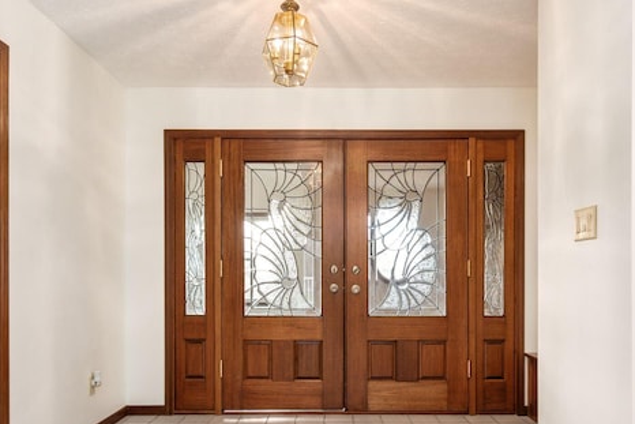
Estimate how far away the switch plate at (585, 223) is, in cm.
221.1
